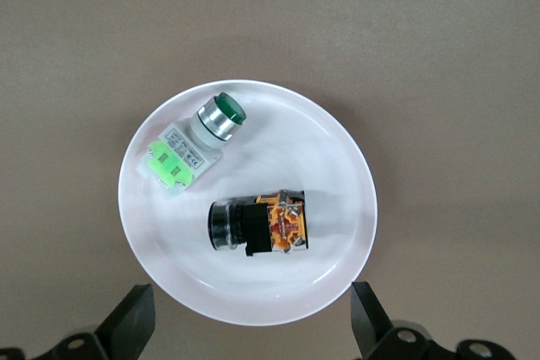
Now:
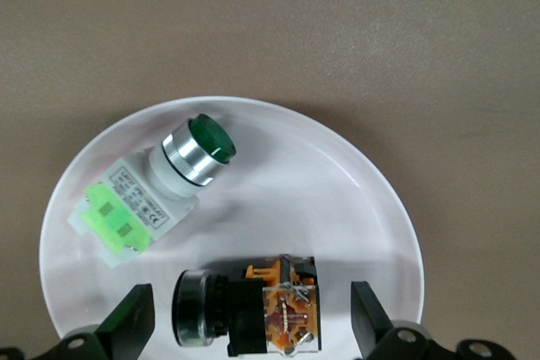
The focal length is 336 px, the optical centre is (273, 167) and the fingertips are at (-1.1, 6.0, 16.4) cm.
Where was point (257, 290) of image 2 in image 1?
[263, 208]
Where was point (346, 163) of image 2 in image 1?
[321, 122]
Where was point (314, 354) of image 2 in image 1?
[303, 251]
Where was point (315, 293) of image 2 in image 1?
[302, 208]
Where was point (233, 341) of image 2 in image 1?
[249, 244]
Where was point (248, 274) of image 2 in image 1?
[258, 201]
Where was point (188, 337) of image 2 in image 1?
[220, 243]
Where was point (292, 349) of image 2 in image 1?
[289, 248]
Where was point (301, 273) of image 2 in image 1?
[294, 197]
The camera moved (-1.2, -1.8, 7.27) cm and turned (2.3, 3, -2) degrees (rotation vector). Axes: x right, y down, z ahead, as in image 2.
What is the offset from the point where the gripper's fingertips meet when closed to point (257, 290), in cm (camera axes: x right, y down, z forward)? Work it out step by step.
In image 1: (263, 208)
Lens distortion: small
Without the rotation = (263, 208) rotated by (-2.3, -3, 2) degrees = (244, 221)
Shift in y = 221 - 290 = -69 px
Pixels from centre = 221 - 167 = 54 px
Depth = (focal length · move down - pixels from centre · move ahead) / shift = (336 · (-1.8) - 54 · 7.27) / (-69) = (-604.8 - 392.58) / (-69) = -997.38 / (-69) = 14.5 cm
Right of the camera = (x - centre x) · depth / focal length = (257 - 273) · 14.5 / 336 = -0.7 cm
Down from the camera = (y - centre y) · depth / focal length = (290 - 167) · 14.5 / 336 = 5.3 cm
From the fingertips = (right, down, depth) - fingertips = (-0.7, 5.3, 14.5) - (-1.1, 6.0, 16.4) = (0.4, -0.7, -1.9) cm
Between the fingers? yes
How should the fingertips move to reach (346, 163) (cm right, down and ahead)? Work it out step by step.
In image 1: (321, 122)
Lens distortion: small
Without the rotation = (321, 122) rotated by (-2.3, -3, 2) degrees = (304, 137)
Shift in x = 304 - 346 = -42 px
Pixels from centre = 304 - 273 = 31 px
Depth = (focal length · move right - pixels from centre · move ahead) / shift = (336 · (-1.2) - 31 · 7.27) / (-42) = (-403.2 - 225.37) / (-42) = -628.57 / (-42) = 15.0 cm
Right of the camera = (x - centre x) · depth / focal length = (346 - 273) · 15.0 / 336 = 3.3 cm
Down from the camera = (y - centre y) · depth / focal length = (163 - 167) · 15.0 / 336 = -0.2 cm
From the fingertips = (right, down, depth) - fingertips = (3.3, -0.2, 15.0) - (-1.1, 6.0, 16.4) = (4.4, -6.2, -1.4) cm
Between the fingers? no
